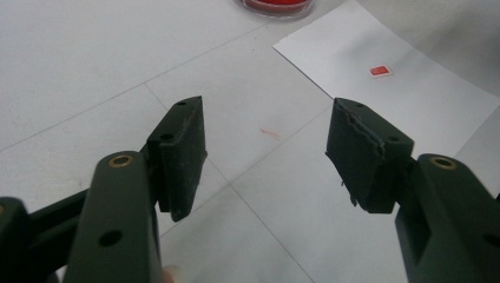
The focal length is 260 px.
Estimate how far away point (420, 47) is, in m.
0.223
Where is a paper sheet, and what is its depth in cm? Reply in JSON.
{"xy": [436, 106], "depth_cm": 18.9}
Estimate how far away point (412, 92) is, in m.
0.194
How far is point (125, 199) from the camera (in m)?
0.061
